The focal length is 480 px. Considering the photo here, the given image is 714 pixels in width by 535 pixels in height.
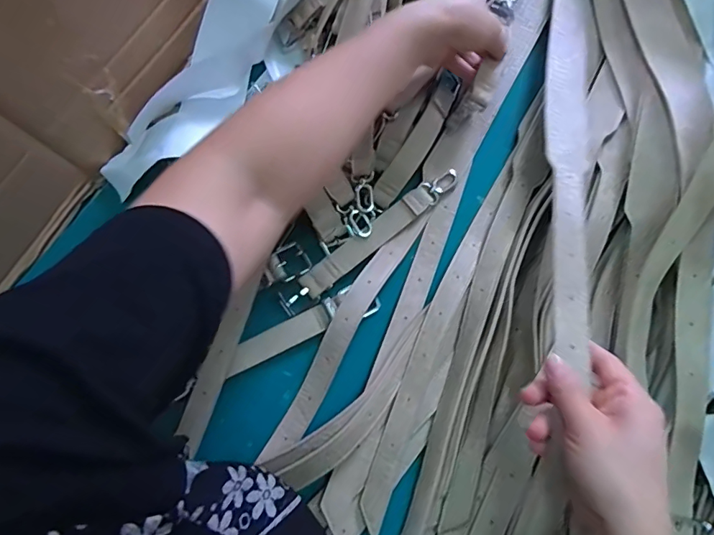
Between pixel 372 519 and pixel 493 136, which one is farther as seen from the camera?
pixel 493 136

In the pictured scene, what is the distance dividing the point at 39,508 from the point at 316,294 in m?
0.300

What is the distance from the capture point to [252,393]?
44.7 cm

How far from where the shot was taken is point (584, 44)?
1.645 ft

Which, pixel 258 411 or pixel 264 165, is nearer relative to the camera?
pixel 264 165

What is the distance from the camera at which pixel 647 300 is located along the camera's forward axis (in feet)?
1.311

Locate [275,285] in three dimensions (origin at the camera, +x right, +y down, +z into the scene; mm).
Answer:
(-78, 17, 464)

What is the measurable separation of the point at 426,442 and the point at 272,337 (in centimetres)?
16.7

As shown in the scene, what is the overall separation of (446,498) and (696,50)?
1.571ft

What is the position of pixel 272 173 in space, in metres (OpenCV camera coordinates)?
(-0.055, -0.061, 0.310)

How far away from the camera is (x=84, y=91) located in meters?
0.451

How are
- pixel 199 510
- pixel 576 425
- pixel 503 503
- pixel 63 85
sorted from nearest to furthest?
pixel 199 510, pixel 576 425, pixel 503 503, pixel 63 85

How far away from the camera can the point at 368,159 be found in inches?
18.06

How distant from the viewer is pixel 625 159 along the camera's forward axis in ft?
1.434

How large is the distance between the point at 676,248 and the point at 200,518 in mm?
394

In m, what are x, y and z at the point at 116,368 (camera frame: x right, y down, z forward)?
(-0.104, 0.044, 0.213)

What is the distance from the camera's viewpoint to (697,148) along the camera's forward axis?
1.272 ft

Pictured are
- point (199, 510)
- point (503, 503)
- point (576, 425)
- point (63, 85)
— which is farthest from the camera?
point (63, 85)

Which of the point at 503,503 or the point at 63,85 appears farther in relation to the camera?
the point at 63,85

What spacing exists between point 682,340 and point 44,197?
0.588 m

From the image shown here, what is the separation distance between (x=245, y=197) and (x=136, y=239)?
0.075 metres

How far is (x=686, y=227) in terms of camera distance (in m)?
0.385

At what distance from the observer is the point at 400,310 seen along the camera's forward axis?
45.4cm
